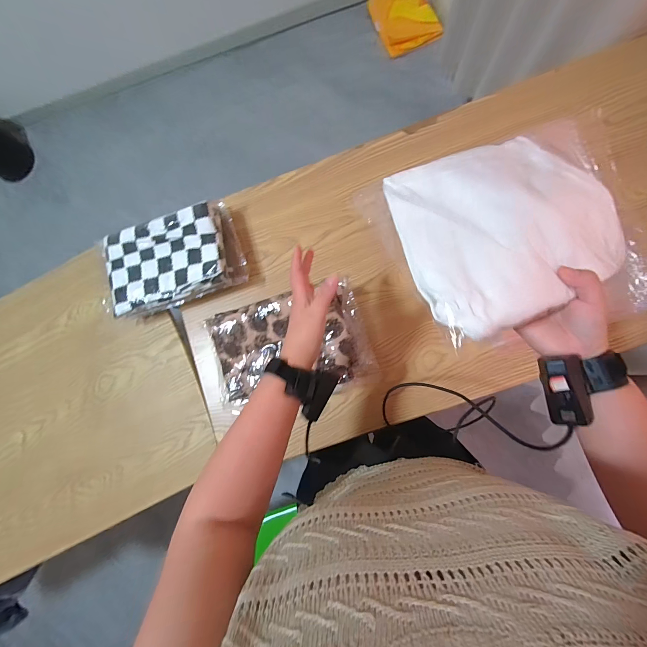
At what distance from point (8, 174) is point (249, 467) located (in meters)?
2.332

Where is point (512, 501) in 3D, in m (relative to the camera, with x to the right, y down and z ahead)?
(0.139, 0.130, 0.224)

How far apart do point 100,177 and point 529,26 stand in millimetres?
1999

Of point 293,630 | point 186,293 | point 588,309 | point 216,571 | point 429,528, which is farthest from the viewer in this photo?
point 186,293

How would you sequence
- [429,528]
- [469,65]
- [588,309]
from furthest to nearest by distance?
[469,65], [588,309], [429,528]

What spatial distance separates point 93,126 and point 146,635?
85.08 inches

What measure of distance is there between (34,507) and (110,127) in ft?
5.782

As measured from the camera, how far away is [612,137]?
601 millimetres

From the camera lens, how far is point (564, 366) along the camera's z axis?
29.3cm

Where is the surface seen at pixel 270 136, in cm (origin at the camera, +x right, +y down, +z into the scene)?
(-29.8, -105.3, 172.0)

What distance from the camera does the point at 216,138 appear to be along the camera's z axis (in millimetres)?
1692

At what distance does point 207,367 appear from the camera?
0.680 m

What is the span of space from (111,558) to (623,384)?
2387mm

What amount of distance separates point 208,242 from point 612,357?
63.2 cm

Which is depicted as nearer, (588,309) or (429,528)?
(429,528)

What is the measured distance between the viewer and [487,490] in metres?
0.236

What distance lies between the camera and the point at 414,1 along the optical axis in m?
1.500

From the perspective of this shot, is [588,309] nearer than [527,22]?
Yes

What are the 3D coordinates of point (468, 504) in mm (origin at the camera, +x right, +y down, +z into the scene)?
(107, 134, 226)

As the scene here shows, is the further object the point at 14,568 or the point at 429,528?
the point at 14,568

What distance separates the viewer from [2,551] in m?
0.692

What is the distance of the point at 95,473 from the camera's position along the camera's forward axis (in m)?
0.683

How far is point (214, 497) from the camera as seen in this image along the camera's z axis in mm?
300
